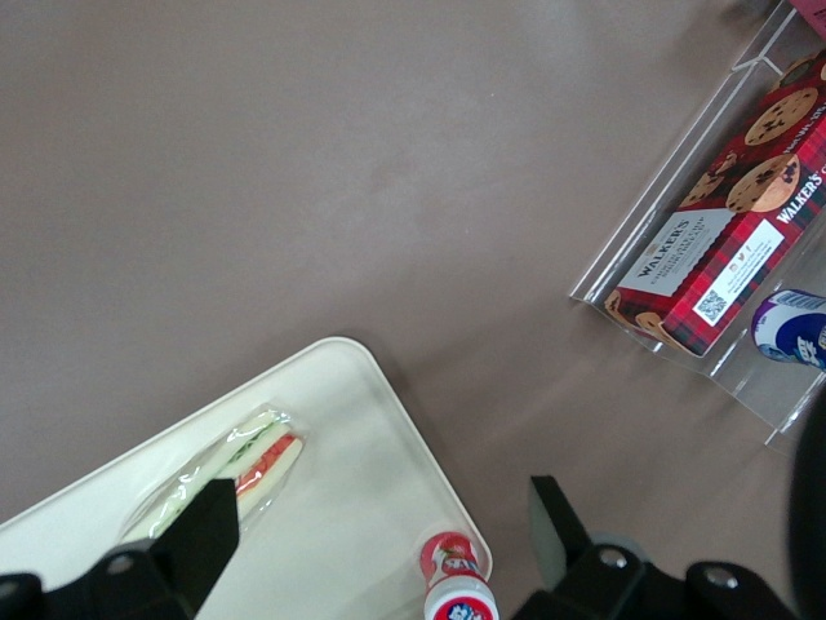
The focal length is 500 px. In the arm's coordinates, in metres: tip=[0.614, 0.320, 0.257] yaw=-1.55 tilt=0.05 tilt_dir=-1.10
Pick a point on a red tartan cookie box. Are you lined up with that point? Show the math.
Red tartan cookie box: at (762, 193)
Where the gripper would land: (395, 342)
Offset right in the image ≈ 0.234 m
Offset up in the image ≈ 0.105 m
Image right, in the arm's axes = (cos(yaw), sin(yaw)) = (cos(-1.55), sin(-1.55)) = (0.021, -1.000)
Image up, in the arm's axes = (-sin(yaw), cos(yaw)) = (1.000, 0.021)
Move = offset right × image right + offset up × image up = 0.234 × (0.021, -1.000) + 0.105 × (1.000, 0.021) = (0.110, -0.232) m
New position = tip + move = (0.614, 0.320) + (0.110, -0.232) = (0.724, 0.088) m
Length of the move = √(0.110² + (-0.232)²) = 0.257 m
Lined up (within 0.02 m)? 0.257 ≥ 0.02, so no
